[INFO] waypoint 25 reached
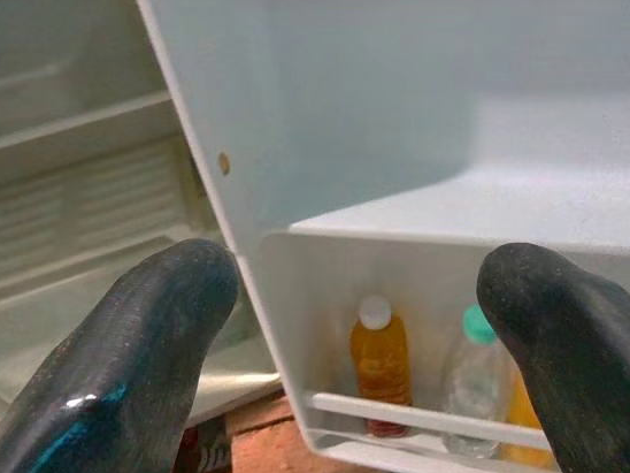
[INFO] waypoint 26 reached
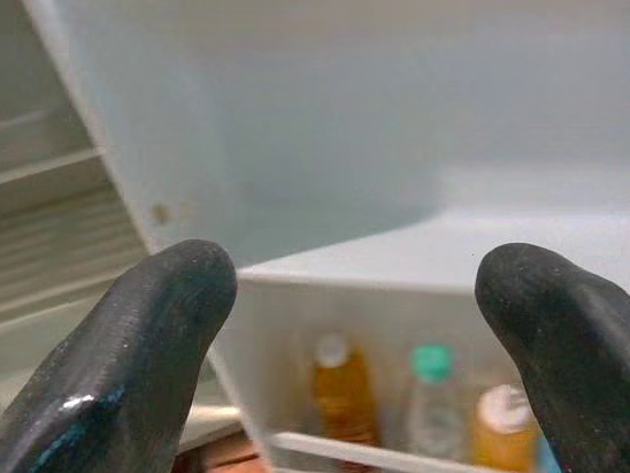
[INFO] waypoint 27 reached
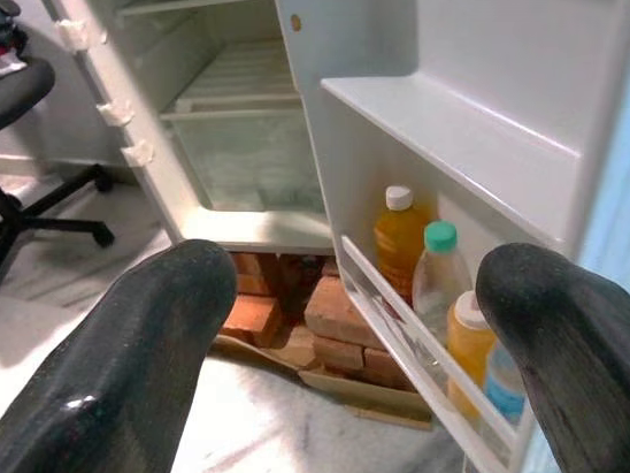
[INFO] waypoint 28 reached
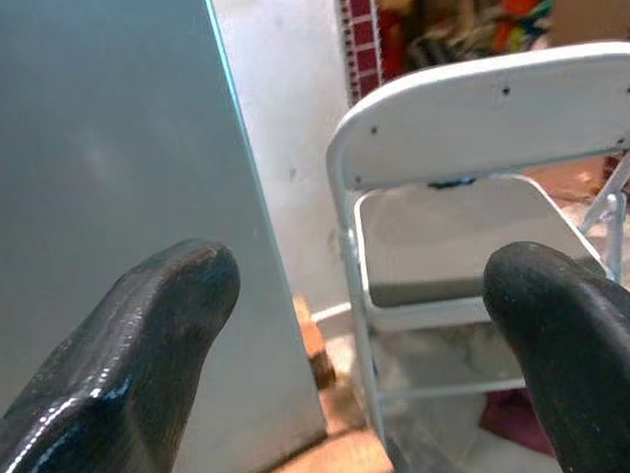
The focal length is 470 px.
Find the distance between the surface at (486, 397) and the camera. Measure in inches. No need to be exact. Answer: 39
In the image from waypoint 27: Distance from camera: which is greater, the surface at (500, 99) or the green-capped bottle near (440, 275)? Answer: green-capped bottle near (440, 275)
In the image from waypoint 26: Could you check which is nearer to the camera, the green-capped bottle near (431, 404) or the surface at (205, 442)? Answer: green-capped bottle near (431, 404)
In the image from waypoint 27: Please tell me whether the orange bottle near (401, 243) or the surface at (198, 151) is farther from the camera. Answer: surface at (198, 151)
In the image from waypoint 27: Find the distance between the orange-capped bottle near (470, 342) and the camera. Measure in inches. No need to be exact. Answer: 17
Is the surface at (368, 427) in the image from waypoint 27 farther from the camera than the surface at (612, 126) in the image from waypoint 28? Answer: Yes
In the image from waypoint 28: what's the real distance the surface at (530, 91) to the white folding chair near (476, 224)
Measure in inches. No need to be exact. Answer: 14
